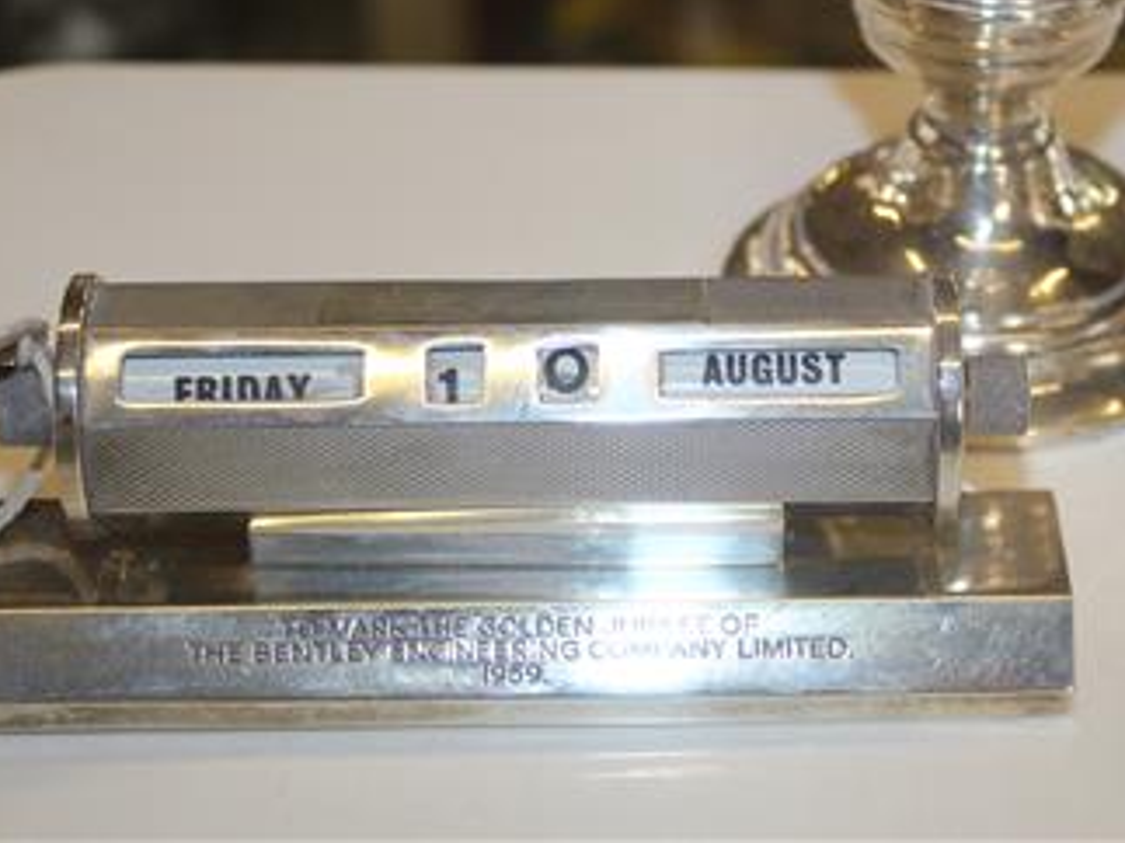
Does the camera see the cylindrical silver calendar body at <513, 395> from a shorter distance than pixel <781, 127>?
Options: Yes | No
Yes
Say the depth of pixel <726, 120>.
Options: 69.9 centimetres | 19.6 centimetres | 37.0 centimetres | 132.0 centimetres
69.9 centimetres
Need depth of pixel <388, 583> from the camera.
Options: 56.1 centimetres | 174.3 centimetres | 98.8 centimetres
56.1 centimetres
